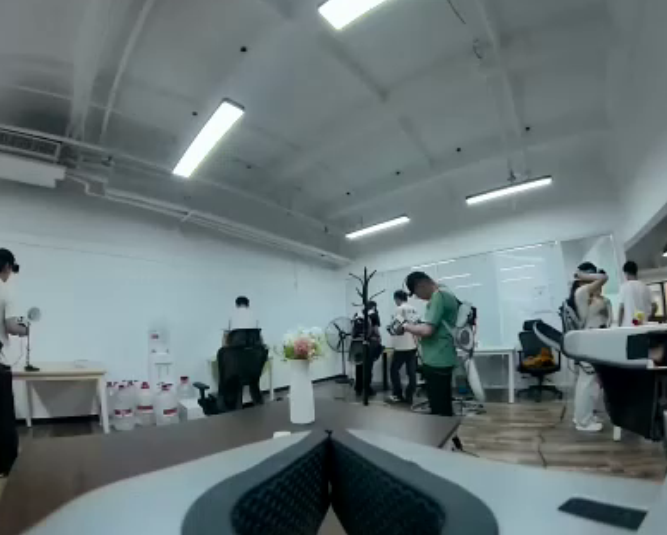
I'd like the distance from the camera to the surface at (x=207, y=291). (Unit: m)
~3.533 metres
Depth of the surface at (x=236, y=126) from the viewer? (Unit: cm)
~297.7 centimetres
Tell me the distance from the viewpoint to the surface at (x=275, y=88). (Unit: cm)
~255.4 centimetres
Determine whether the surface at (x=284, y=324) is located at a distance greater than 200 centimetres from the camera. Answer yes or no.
yes
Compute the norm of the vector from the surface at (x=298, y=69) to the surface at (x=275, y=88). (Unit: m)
~0.337 metres
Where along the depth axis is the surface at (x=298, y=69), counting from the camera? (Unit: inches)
~92.7 inches
